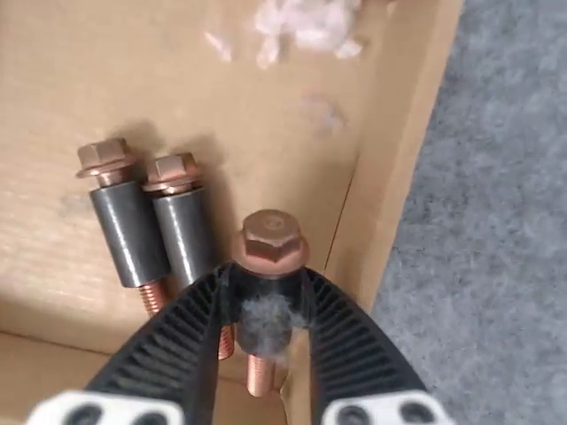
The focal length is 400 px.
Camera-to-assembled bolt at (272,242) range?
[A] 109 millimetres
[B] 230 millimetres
[A] 109 millimetres
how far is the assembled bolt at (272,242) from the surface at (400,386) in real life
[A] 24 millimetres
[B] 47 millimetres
[B] 47 millimetres
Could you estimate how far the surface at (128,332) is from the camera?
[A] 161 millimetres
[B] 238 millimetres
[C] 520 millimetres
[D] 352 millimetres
[A] 161 millimetres
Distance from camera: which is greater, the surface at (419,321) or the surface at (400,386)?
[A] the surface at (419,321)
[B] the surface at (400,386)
[A] the surface at (419,321)
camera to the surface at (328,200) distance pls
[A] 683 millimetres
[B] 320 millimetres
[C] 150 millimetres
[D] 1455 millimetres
[C] 150 millimetres
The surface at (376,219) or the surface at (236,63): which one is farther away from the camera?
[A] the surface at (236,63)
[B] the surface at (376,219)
[A] the surface at (236,63)
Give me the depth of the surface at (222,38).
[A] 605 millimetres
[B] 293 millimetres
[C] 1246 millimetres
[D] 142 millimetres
[D] 142 millimetres
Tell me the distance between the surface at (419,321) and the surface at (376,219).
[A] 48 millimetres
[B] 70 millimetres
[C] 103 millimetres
[B] 70 millimetres
